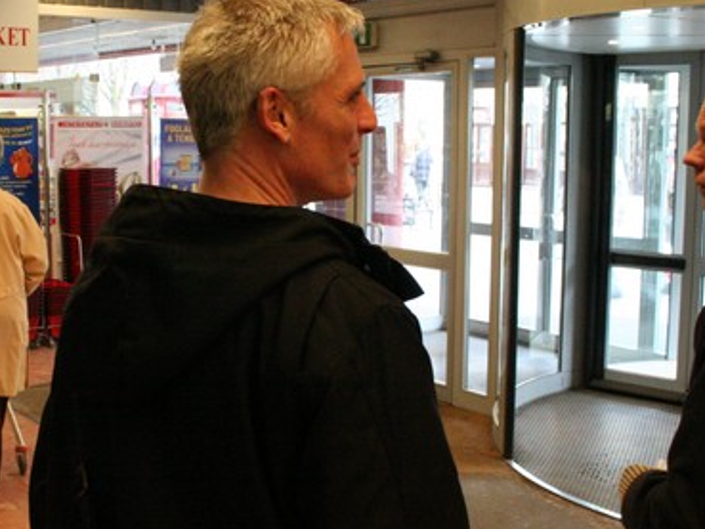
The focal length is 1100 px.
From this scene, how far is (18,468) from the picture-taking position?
530 cm

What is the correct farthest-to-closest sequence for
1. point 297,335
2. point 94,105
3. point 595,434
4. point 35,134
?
point 94,105 → point 35,134 → point 595,434 → point 297,335

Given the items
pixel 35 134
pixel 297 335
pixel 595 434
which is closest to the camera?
pixel 297 335

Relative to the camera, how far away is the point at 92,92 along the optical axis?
1572 centimetres

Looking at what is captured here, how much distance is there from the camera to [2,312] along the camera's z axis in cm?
457

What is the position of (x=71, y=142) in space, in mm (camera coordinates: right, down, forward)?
(-2197, -958, 8458)

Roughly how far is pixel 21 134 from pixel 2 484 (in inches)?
150

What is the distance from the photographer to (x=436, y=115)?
6.94m

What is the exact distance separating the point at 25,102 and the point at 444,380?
550 cm

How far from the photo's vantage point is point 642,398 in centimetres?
713

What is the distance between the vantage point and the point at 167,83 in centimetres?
1623

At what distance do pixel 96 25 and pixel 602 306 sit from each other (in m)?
10.8

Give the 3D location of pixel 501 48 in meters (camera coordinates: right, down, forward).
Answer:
(0.80, -1.16, 5.99)

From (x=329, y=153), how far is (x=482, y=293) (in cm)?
566

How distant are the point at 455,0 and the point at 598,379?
2.63m

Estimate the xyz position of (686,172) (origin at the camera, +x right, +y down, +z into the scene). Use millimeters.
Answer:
(2036, -562, 6915)

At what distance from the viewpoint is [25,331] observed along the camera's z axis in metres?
4.75

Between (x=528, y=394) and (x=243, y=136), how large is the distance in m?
5.87

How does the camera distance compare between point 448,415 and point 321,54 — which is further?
point 448,415

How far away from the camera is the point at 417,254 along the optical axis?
710 cm

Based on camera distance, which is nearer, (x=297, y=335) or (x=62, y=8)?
(x=297, y=335)

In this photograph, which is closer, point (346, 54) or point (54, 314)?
point (346, 54)

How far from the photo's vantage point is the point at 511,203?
18.2 ft
